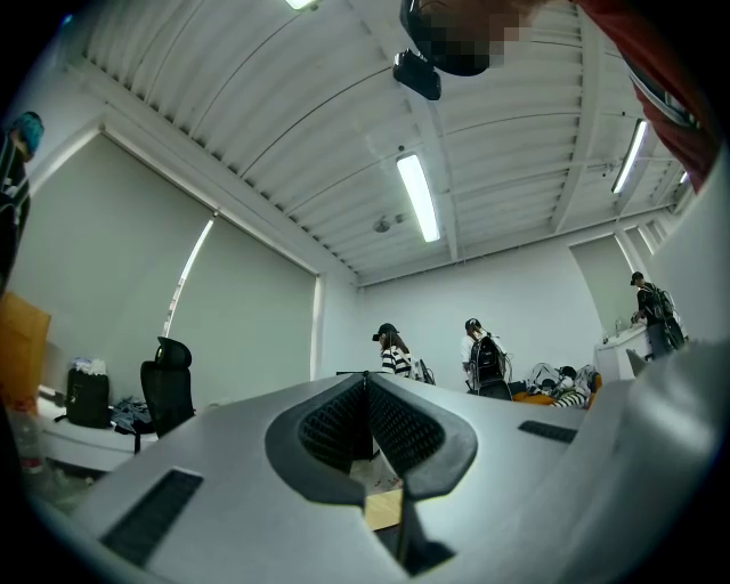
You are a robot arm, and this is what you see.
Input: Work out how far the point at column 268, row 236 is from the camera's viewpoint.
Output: Approximately 215.0 cm
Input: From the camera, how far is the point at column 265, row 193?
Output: Approximately 195.9 cm
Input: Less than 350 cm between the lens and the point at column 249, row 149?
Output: Yes
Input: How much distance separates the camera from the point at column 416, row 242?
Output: Approximately 266.1 cm
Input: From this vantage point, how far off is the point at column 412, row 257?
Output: Approximately 299.3 cm
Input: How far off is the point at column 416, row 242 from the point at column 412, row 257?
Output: Approximately 37.6 cm
